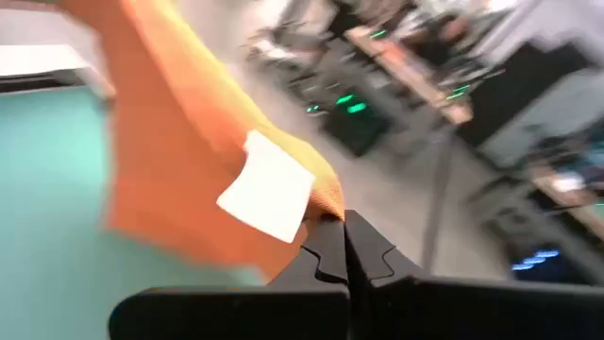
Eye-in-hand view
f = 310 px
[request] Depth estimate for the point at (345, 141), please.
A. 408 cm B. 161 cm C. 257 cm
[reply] C
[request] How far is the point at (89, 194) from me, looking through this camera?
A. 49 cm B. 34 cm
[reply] A
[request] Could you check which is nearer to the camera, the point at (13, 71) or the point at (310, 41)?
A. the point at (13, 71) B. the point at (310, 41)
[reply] A
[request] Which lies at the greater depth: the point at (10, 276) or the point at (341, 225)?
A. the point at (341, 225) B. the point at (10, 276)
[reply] B
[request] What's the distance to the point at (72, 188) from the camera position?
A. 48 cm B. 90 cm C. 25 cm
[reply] A
